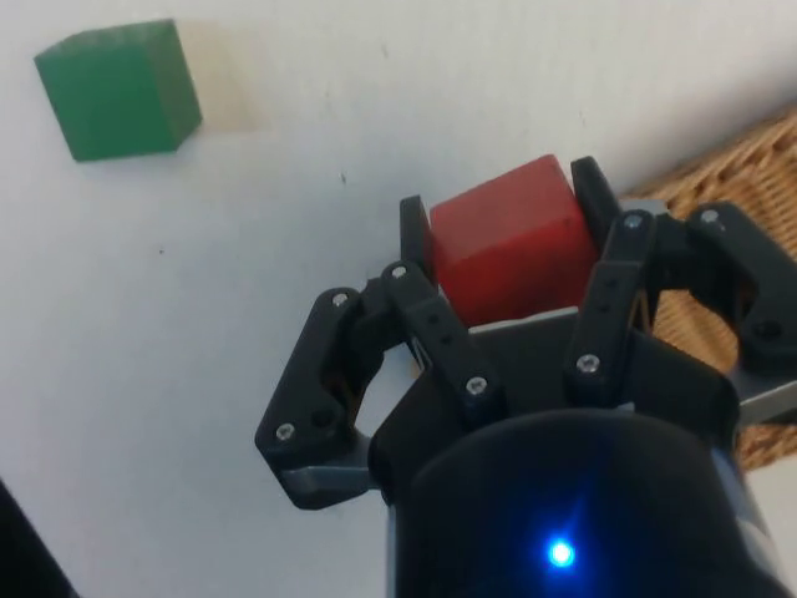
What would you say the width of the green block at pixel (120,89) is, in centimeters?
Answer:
Roughly 6.5 centimeters
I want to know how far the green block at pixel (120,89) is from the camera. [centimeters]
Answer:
Roughly 33.1 centimeters
